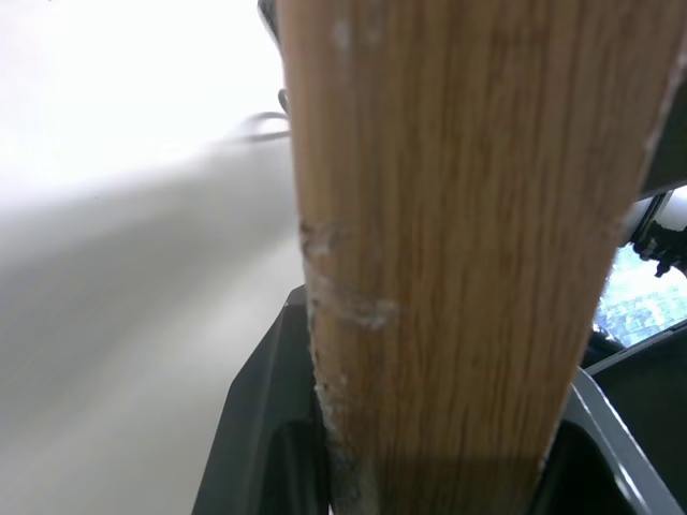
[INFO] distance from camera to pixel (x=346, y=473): 6cm
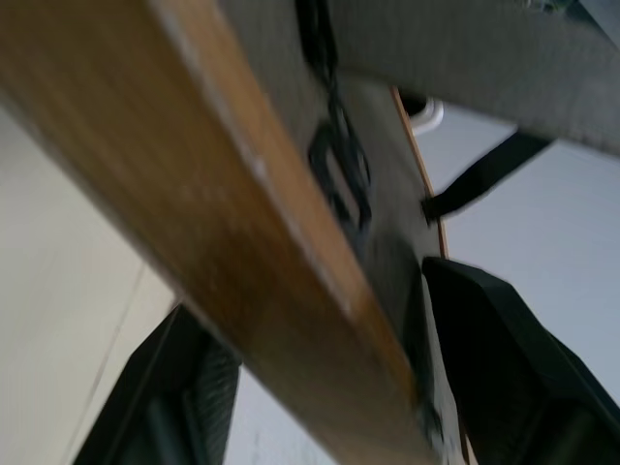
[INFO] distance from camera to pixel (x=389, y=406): 7cm
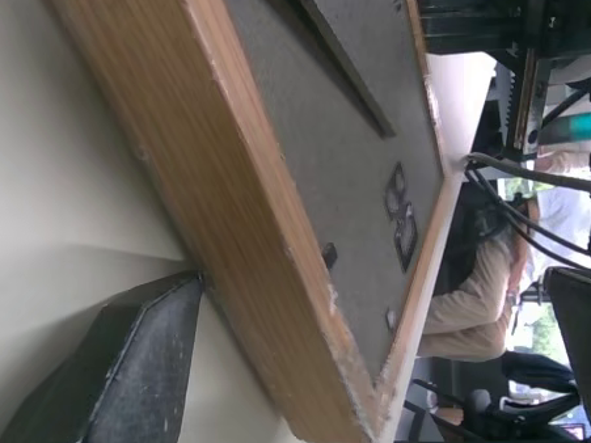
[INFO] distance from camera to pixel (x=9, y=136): 7cm
